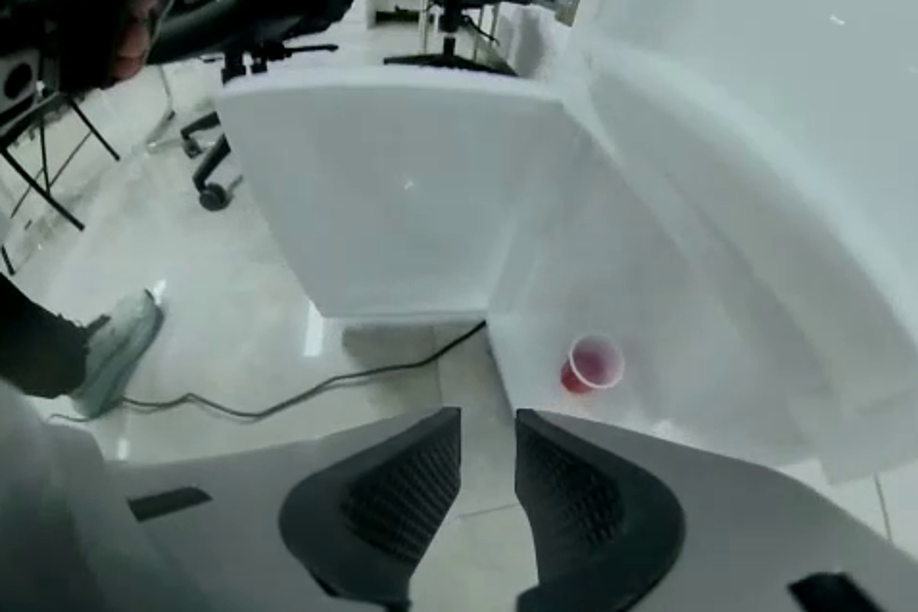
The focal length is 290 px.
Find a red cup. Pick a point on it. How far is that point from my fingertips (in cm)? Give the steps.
Where the fingertips would meet: at (476, 403), depth ≈ 10.7 cm
Red cup: at (588, 367), depth ≈ 38.0 cm
Ahead = object depth - fingertip depth = 38.0 - 10.7 = 27.3 cm
Right of the fingertips ≈ 13.7 cm
Down from the fingertips ≈ 8.7 cm
Straight-line distance = √(ahead² + right² + down²) = √(27.3² + 13.7² + 8.7²) = 31.8 cm
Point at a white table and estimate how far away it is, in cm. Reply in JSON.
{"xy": [406, 187], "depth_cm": 26.3}
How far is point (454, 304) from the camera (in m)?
0.460
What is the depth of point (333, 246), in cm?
30.4
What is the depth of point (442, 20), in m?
0.838
